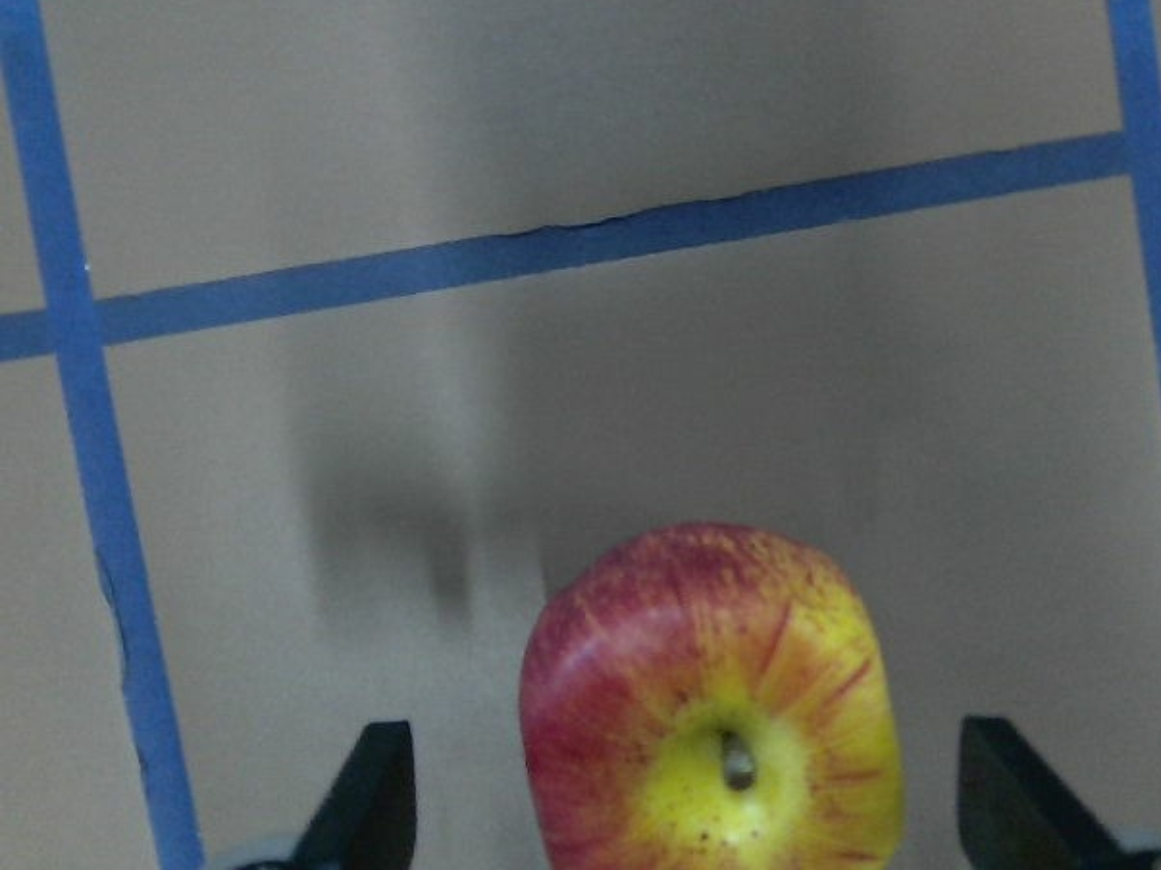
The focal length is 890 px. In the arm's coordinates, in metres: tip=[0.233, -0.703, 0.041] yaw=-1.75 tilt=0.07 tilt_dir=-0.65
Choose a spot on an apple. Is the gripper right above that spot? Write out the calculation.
Apple: pixel (707, 720)
Going straight down, the gripper lands at: (690, 731)
Offset right in the picture: about 0.002 m
Offset up in the picture: about 0.007 m
Picture right, in the arm's axes = (cos(yaw), sin(yaw)) = (cos(-1.75), sin(-1.75)) = (-0.178, -0.984)
Picture up, in the arm's axes = (-sin(yaw), cos(yaw)) = (0.984, -0.178)
Move = offset right * picture right + offset up * picture up = 0.002 * (-0.178, -0.984) + 0.007 * (0.984, -0.178) = (0.007, -0.003) m
Target = tip + move = (0.233, -0.703) + (0.007, -0.003) = (0.240, -0.706) m
Distance to move = sqrt(0.007^2 + (-0.003)^2) = 0.008 m
Lined up (within 0.02 m)? 0.008 < 0.02, so yes
